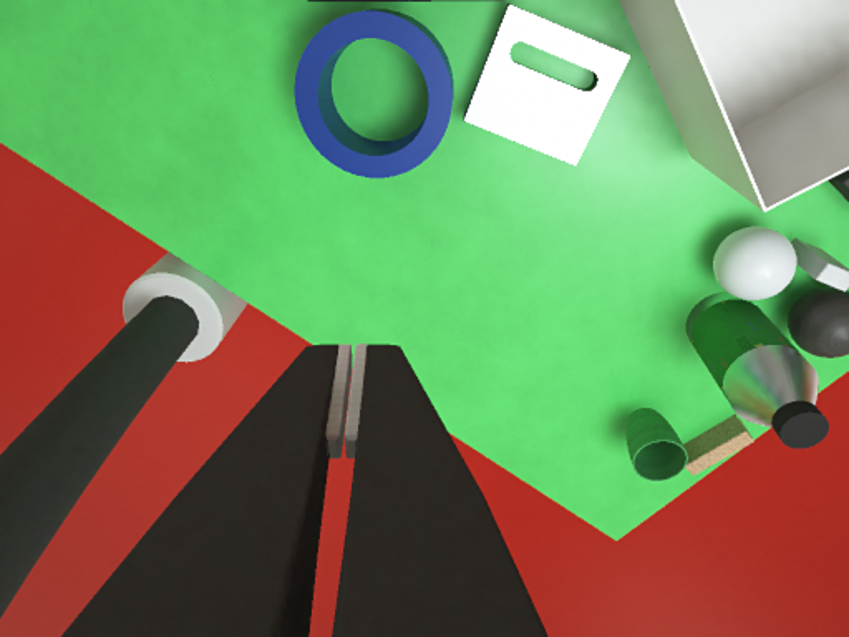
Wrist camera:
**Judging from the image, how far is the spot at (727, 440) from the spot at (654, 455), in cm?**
about 7 centimeters

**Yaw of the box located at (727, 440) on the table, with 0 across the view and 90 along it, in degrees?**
about 44 degrees

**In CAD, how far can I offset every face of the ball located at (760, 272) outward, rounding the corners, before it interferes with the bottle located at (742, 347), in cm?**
about 1 centimeter

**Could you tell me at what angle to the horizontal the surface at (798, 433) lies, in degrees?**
about 0 degrees

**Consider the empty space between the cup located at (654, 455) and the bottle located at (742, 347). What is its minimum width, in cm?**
about 7 centimeters

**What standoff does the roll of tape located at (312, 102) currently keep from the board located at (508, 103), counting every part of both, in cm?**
about 1 centimeter

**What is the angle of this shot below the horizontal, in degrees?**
about 62 degrees

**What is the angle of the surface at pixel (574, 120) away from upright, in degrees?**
about 90 degrees

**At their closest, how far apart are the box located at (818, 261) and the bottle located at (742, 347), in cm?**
about 4 centimeters

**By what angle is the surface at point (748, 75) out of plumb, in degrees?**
about 90 degrees

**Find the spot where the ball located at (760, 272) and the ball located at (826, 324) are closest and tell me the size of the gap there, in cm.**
about 3 centimeters

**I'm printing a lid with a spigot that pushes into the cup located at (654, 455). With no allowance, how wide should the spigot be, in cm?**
about 4 centimeters

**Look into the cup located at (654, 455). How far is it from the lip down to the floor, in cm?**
about 5 centimeters

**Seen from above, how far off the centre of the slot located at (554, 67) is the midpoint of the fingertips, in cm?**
about 8 centimeters

